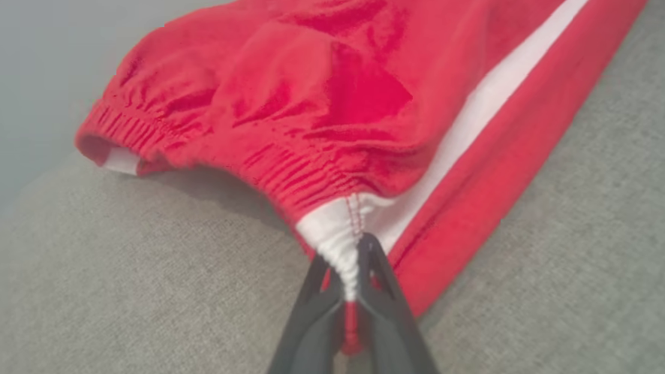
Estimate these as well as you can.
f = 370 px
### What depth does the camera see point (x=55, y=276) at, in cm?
It's about 17.0 centimeters away.

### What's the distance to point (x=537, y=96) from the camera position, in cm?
Point (x=537, y=96) sits about 14.1 centimeters away.

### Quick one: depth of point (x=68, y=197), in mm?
Point (x=68, y=197) sits about 208 millimeters away.

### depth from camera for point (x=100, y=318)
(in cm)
14.7 centimeters from the camera.

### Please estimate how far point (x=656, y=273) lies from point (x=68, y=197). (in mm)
I get 268 millimeters.

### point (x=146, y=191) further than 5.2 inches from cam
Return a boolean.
true

